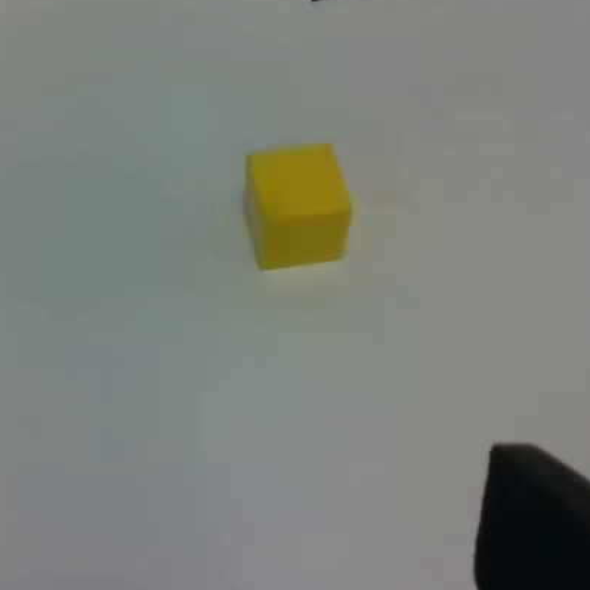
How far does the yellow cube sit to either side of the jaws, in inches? 2.2 inches right
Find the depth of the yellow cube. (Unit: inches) Around 15.7 inches
